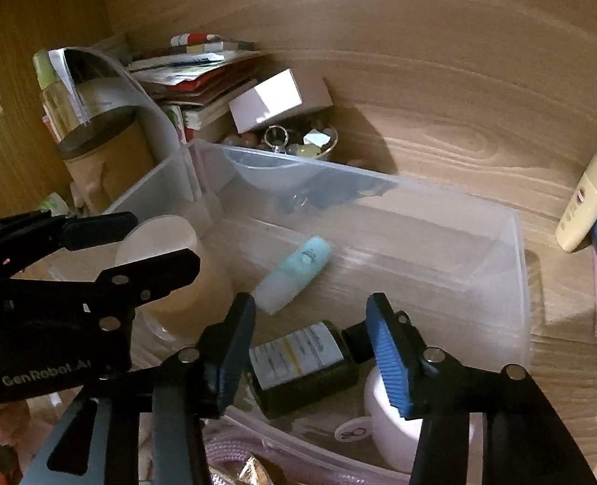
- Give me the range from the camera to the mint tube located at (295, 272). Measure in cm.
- 19.7 cm.
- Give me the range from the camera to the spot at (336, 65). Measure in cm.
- 23.7 cm.
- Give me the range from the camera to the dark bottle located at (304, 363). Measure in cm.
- 12.6 cm.
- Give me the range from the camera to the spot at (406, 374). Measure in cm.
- 7.0 cm.
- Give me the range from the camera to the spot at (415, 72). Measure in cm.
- 21.0 cm.
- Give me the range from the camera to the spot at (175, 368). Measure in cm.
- 7.0 cm.
